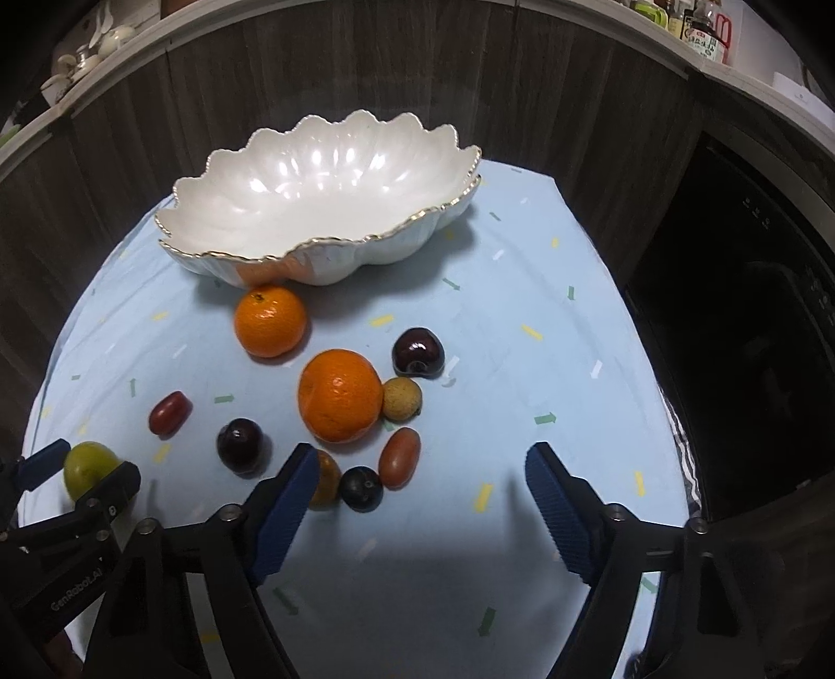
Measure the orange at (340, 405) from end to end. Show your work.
Physical span ≈ 4.5 cm
Edges: (340, 349), (340, 442)
Span in pixels = 442 - 349 = 93 px
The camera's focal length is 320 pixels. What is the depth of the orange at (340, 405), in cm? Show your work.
Distance from the camera = focal length × physical span / span in pixels = 320 × 4.5 / 93 = 15.5 cm
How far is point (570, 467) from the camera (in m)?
0.156
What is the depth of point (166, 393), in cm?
16.9
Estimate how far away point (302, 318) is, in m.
0.186
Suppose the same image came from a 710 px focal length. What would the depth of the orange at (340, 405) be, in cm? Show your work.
Distance from the camera = focal length × physical span / span in pixels = 710 × 4.5 / 93 = 34.4 cm
